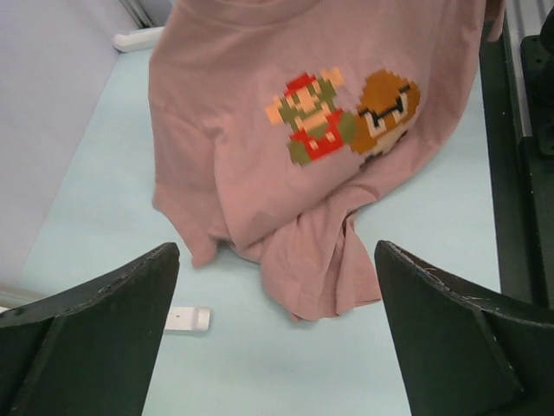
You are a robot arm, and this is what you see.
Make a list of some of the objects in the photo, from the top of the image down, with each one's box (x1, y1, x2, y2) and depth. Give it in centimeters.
white plastic bar: [113, 27, 164, 53], 70.9 cm
white plastic bar: [164, 307, 211, 332], 42.9 cm

